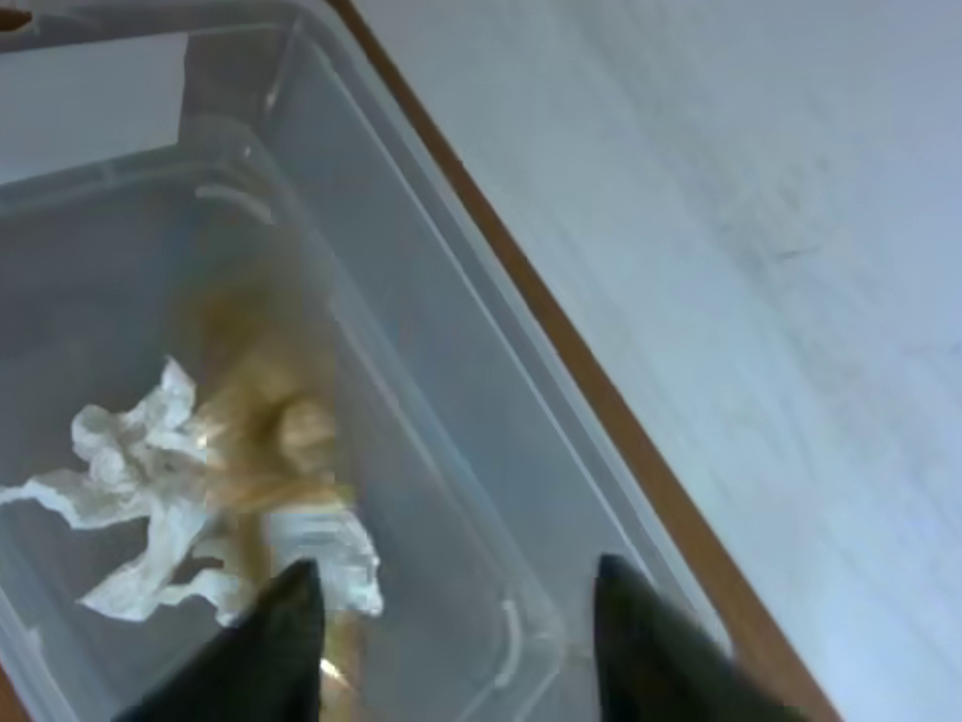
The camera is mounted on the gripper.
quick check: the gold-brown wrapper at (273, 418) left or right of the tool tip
My answer: left.

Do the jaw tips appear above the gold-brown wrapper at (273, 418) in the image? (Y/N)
N.

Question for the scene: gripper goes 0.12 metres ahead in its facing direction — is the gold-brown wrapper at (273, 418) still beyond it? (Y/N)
Y

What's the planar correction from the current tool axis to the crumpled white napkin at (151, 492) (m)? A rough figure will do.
Shift 0.12 metres left and 0.08 metres down.

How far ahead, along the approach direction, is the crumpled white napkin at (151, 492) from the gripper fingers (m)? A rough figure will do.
Looks like 0.12 metres.

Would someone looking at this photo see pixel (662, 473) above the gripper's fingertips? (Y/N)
Y.

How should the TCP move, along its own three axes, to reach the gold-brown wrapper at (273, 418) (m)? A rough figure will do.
Go 0.08 metres left, 0.08 metres down and 0.18 metres forward.

